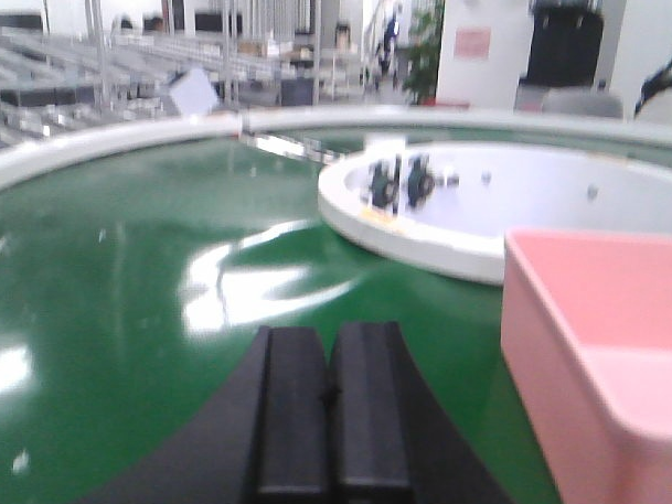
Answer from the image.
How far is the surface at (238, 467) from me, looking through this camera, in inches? 3.1
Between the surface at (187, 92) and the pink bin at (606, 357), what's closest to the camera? pink bin at (606, 357)
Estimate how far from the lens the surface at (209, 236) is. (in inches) 27.7
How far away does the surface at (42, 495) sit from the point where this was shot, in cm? 32.0
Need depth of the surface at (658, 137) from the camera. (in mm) 1444
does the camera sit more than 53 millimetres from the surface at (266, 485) Yes.
